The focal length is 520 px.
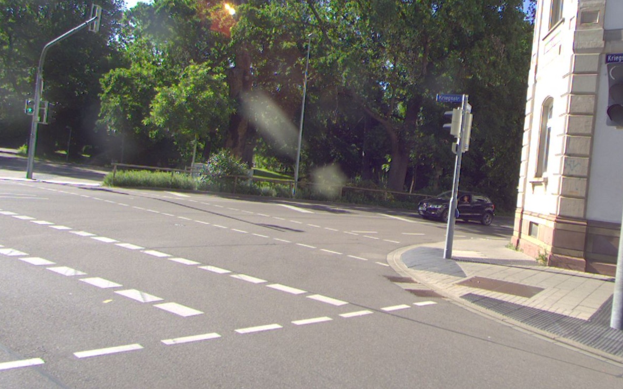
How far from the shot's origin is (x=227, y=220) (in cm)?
1484

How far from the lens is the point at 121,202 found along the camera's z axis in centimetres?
1679

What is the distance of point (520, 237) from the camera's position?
44.6 ft

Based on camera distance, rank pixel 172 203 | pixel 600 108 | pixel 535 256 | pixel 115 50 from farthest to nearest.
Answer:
pixel 115 50 → pixel 172 203 → pixel 535 256 → pixel 600 108

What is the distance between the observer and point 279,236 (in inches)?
499

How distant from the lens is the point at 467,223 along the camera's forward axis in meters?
24.1

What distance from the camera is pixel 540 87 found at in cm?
1321

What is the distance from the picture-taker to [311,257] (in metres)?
10.00

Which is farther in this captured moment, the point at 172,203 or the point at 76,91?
the point at 76,91

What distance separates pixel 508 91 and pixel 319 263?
26584 mm

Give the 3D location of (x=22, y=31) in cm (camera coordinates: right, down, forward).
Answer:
(-2699, -1495, 5407)

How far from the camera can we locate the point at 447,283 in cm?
849

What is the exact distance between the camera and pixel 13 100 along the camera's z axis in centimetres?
5355

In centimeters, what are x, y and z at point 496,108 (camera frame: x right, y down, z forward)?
(1063, -476, 2896)

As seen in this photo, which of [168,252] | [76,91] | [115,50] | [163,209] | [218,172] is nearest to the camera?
[168,252]

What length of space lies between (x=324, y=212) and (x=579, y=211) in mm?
12050

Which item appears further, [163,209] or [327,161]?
[327,161]

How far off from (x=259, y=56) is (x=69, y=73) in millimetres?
19403

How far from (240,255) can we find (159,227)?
3329mm

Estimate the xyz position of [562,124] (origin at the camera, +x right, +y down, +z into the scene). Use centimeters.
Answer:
(543, -146, 1069)

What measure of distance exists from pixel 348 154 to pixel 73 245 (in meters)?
58.7

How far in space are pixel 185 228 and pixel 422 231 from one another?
8.97m

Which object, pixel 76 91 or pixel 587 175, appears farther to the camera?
pixel 76 91
